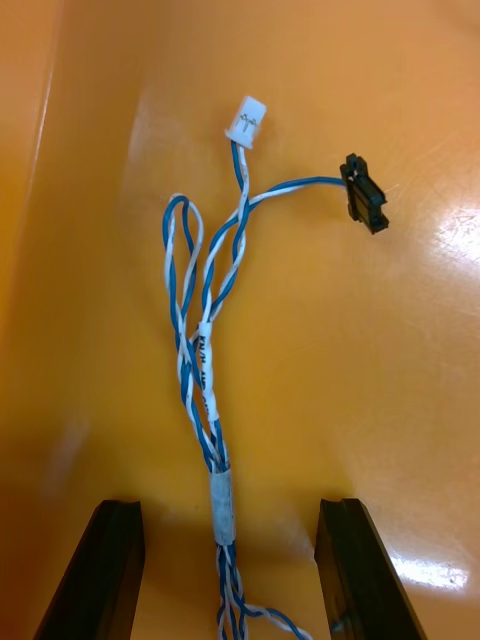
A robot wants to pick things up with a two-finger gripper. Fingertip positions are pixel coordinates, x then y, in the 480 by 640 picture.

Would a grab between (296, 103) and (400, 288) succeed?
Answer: Yes

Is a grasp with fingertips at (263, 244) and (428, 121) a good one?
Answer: Yes

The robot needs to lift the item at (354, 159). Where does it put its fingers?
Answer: [[294, 229], [415, 166]]

